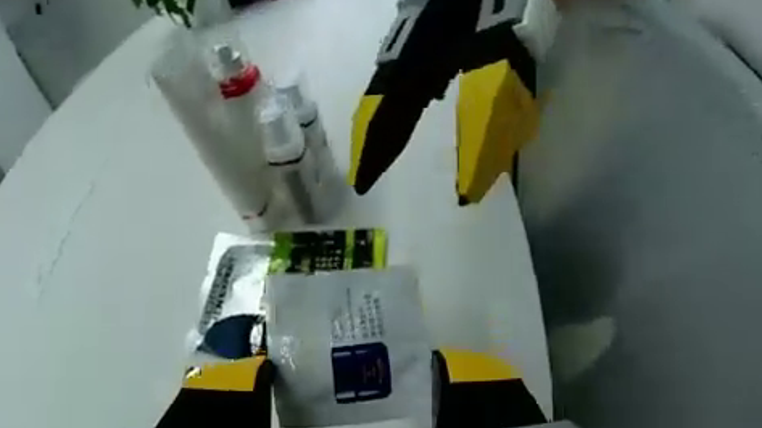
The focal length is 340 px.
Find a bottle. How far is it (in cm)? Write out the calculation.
Location: (289, 158)
Edge pixels: (271, 169), (311, 152)
Apparent size = √((311 - 271)² + (169 - 152)²) = 43 px
Real size ≈ 3.2 cm
Distance = focal length × real size / apparent size = 340 × 3.2 / 43 = 25.3 cm
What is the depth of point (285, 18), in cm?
70.6
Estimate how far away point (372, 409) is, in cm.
10.6
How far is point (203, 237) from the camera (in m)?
0.33
